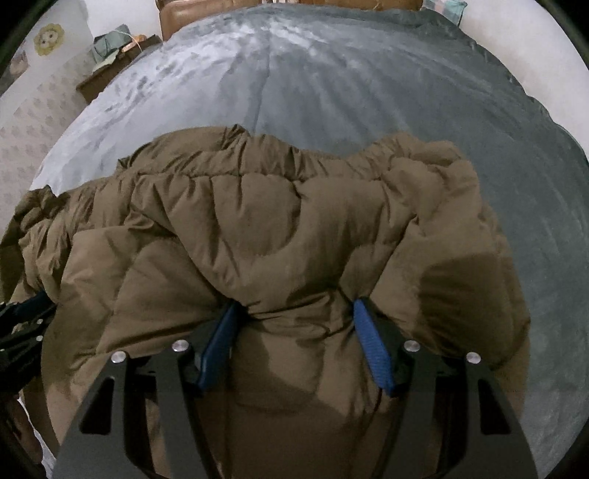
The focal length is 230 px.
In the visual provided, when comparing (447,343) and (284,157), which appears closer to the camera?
(447,343)

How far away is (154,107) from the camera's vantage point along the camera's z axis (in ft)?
1.13

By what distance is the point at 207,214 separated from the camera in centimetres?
11.4

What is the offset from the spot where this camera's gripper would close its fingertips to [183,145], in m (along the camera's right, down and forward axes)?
(-0.100, -0.122, 0.042)

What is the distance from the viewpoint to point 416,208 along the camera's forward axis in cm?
11.8

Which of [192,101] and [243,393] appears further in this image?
[192,101]

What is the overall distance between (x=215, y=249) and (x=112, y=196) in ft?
0.36

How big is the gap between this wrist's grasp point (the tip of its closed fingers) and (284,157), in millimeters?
94

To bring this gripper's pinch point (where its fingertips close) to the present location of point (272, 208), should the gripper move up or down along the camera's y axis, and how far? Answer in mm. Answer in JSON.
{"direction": "up", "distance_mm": 54}

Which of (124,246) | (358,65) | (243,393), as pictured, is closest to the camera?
(243,393)

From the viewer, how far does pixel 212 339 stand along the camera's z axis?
78 millimetres

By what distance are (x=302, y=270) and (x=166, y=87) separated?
577 mm

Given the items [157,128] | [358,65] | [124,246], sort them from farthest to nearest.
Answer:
[358,65] → [157,128] → [124,246]

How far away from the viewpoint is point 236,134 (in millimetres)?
176

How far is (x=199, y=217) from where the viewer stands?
0.11 meters

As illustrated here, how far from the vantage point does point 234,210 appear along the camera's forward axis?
114mm

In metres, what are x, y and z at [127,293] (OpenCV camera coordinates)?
(-0.086, 0.026, 0.091)

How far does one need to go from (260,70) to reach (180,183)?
38.8 centimetres

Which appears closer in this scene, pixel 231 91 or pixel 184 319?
pixel 184 319

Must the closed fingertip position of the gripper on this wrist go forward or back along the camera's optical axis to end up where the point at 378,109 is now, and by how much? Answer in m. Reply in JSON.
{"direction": "forward", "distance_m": 0.136}

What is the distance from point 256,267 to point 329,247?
0.04 metres

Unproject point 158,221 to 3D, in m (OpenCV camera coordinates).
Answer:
(-0.080, -0.012, 0.117)

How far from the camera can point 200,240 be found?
0.357 feet

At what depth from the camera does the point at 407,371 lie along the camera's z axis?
0.200 feet

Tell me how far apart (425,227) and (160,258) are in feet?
0.48

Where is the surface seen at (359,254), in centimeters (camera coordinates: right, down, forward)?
(3.4, 0.6, 11.5)

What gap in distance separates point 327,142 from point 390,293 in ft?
0.62
